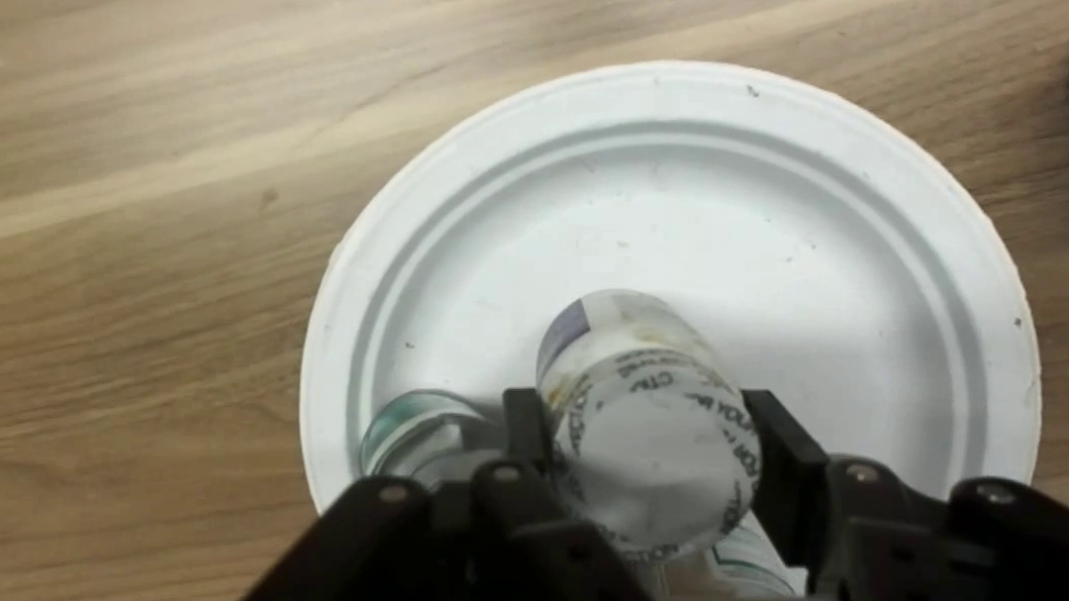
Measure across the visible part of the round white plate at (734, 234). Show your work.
True size ≈ 19.8 cm
Edges: (320, 288), (1019, 275)
Size in pixels = √((1019 - 320)² + (288 - 275)²) = 699 px
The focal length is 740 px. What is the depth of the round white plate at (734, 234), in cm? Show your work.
Depth = focal length · true size / size in pixels = 740 · 19.8 / 699 = 21.0 cm
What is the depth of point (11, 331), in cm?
26.5
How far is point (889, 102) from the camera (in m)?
0.22
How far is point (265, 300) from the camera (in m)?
0.25
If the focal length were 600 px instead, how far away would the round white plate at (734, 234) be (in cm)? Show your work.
Depth = focal length · true size / size in pixels = 600 · 19.8 / 699 = 17.0 cm
